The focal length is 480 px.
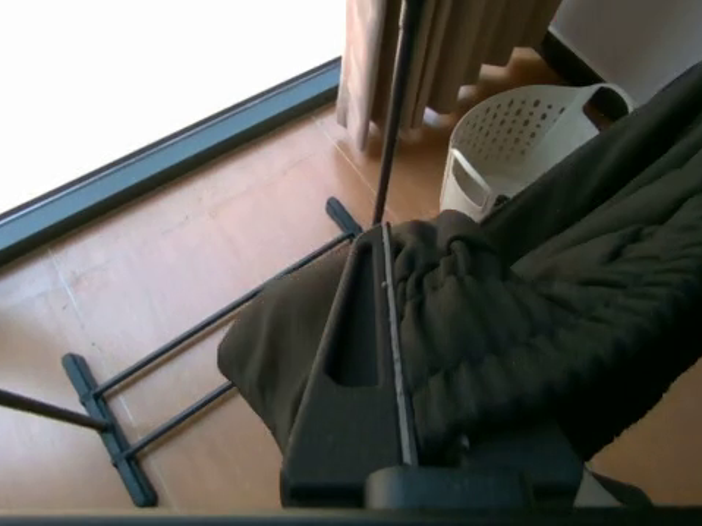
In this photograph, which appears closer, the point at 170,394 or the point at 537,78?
the point at 170,394

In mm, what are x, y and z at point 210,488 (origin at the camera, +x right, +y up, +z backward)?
(-304, -489, -1041)

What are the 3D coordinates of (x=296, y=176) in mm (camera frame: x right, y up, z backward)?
(-159, 254, -1413)

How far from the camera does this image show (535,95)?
3.876ft

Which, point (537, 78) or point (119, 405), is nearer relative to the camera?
point (119, 405)

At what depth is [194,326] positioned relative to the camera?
120.5 cm

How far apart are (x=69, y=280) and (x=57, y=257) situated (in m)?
0.081

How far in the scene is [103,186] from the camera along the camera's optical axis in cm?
132.2

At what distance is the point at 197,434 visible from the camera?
1.091 metres

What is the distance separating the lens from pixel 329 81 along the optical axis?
1529mm

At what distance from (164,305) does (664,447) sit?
128.0 cm

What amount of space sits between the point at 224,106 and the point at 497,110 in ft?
2.698

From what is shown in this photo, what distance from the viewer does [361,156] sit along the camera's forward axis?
1453 mm

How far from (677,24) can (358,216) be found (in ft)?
3.496

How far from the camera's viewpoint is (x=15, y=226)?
1.266 metres

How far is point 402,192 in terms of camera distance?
1.401m

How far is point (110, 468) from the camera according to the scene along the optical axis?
3.450 feet

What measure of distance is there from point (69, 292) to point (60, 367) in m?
0.193

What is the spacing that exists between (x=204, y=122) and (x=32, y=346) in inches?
29.99

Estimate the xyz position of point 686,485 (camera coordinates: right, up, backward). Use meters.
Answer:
(0.789, -0.524, -1.093)

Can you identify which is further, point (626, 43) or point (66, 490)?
point (626, 43)
